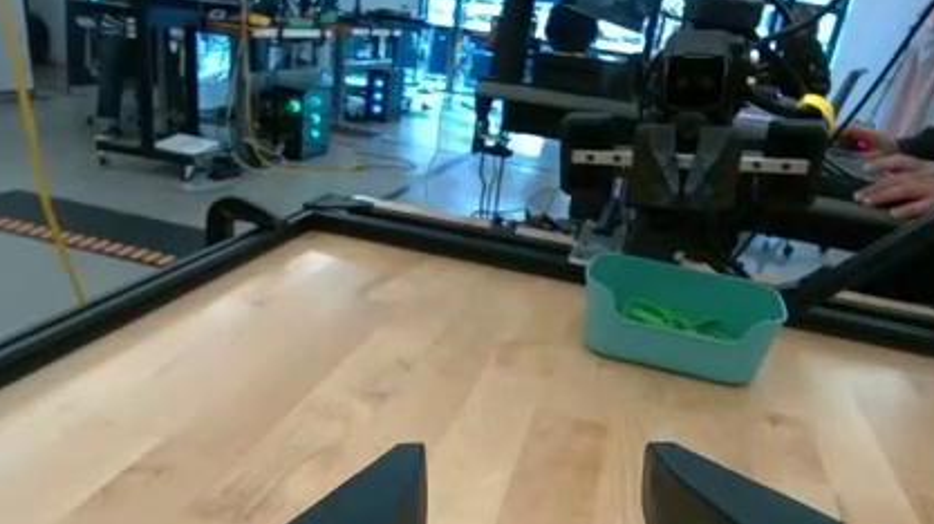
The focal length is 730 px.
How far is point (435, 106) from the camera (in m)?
5.364
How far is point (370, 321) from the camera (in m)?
0.586
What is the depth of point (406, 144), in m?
5.401
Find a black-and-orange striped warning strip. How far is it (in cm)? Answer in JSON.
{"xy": [122, 251], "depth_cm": 314.0}
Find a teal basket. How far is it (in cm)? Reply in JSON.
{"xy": [735, 307], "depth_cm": 61.6}
